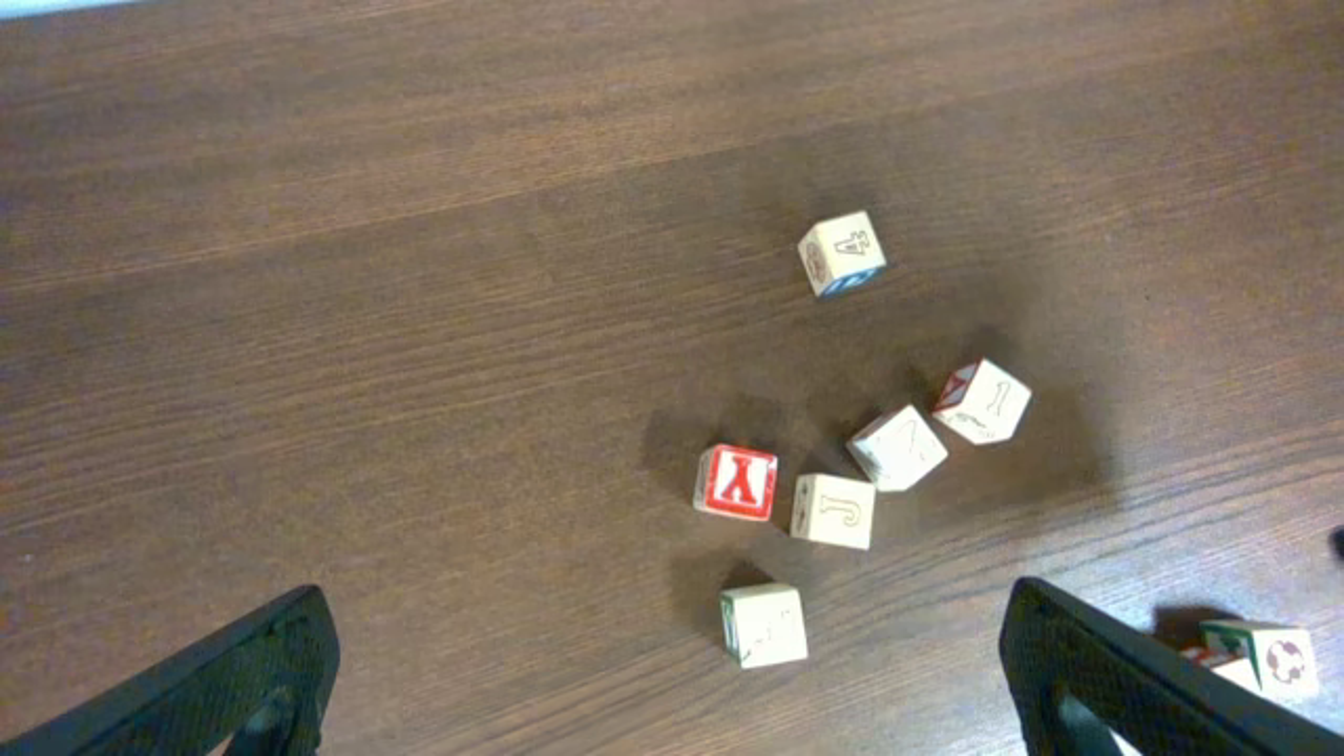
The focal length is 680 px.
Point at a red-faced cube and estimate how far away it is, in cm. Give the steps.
Pixel: (736, 481)
Edges: (697, 476), (774, 488)
Span in the image = sqrt((774 - 697)**2 + (488 - 476)**2) = 78 px
Real span ~ 3.6 cm
Depth = focal length * real span / span in the image = 680 * 3.6 / 78 = 31.4 cm
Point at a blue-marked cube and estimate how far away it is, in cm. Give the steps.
Pixel: (836, 248)
Edges: (804, 268), (876, 239)
Span in the image = sqrt((876 - 804)**2 + (268 - 239)**2) = 78 px
Real span ~ 3.9 cm
Depth = focal length * real span / span in the image = 680 * 3.9 / 78 = 34.0 cm
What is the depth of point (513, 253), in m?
0.35
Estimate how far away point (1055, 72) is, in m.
0.43
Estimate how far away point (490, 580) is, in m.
0.32
